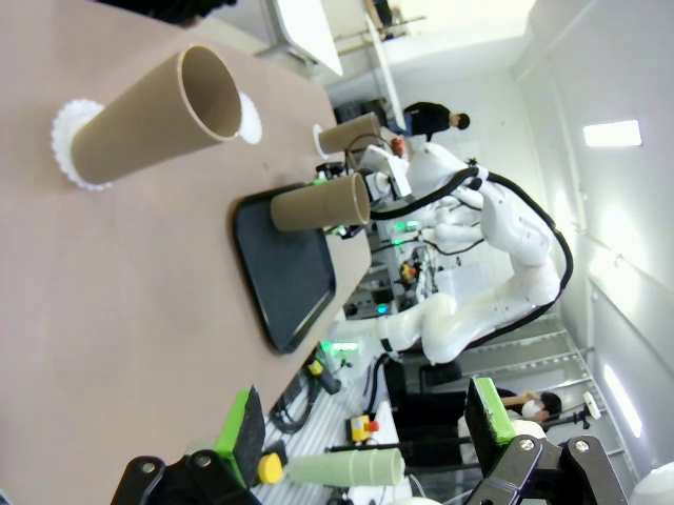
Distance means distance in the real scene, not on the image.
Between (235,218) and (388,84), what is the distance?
350.7 cm

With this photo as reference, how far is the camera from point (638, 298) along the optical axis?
8.996 ft

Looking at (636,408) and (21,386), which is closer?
(21,386)

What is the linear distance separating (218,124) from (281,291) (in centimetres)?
38.0

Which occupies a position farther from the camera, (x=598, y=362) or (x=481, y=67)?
(x=481, y=67)

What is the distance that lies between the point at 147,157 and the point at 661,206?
3269mm

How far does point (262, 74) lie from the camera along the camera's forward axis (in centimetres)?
73.4

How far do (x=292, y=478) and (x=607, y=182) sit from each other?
3702 millimetres

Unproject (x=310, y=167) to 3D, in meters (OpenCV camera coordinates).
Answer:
(-0.064, -0.217, 0.898)

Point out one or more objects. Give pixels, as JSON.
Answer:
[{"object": "empty coaster", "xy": [250, 119]}]

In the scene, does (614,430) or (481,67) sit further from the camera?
(481,67)

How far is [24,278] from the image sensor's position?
0.776 feet

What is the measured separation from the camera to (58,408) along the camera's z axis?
24.0cm

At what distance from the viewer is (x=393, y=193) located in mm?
728

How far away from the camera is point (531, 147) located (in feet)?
15.20

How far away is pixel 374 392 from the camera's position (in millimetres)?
1268

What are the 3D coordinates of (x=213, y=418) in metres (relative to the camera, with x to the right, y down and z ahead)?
(-0.151, 0.195, 0.424)

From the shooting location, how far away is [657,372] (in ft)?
8.07
